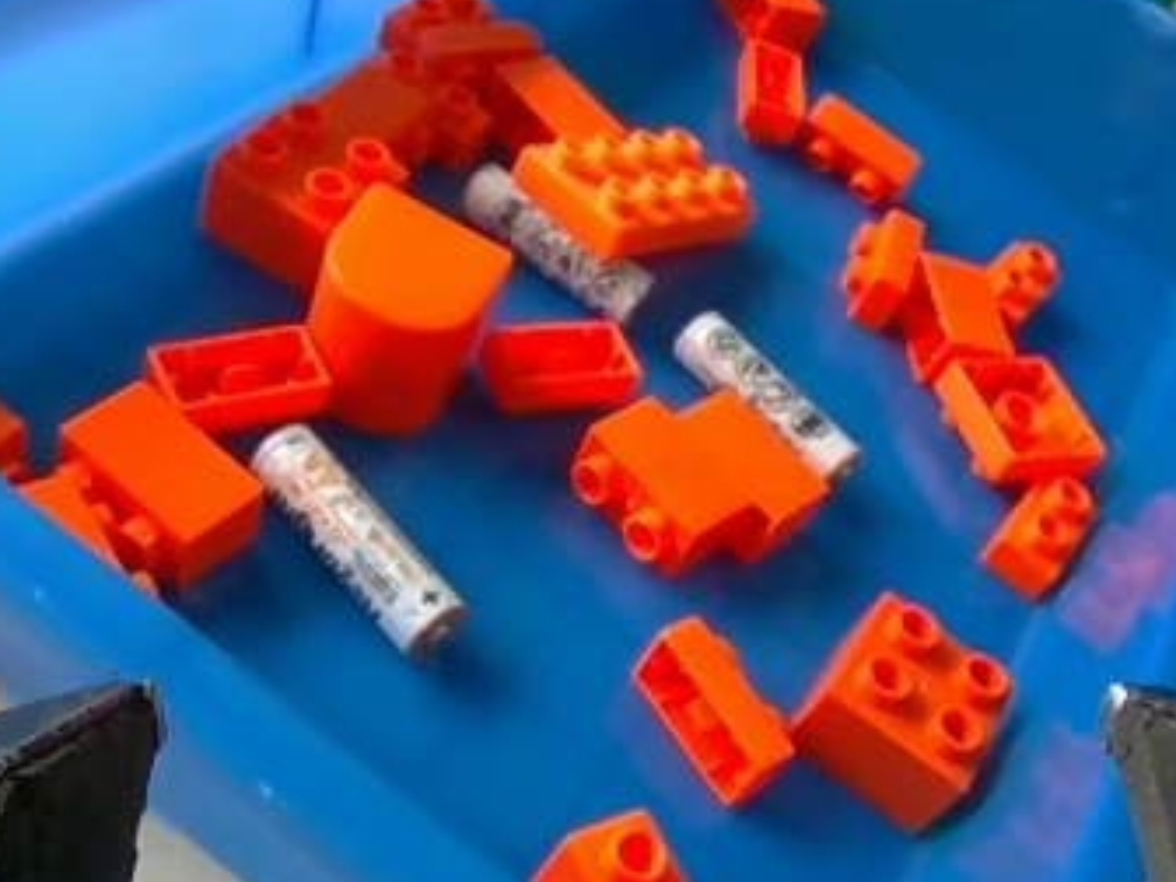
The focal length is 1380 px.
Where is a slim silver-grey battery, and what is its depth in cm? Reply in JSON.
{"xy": [607, 285], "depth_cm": 28.5}
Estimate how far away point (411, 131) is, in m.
0.289
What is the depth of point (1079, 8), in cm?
36.3
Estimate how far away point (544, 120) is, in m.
0.302
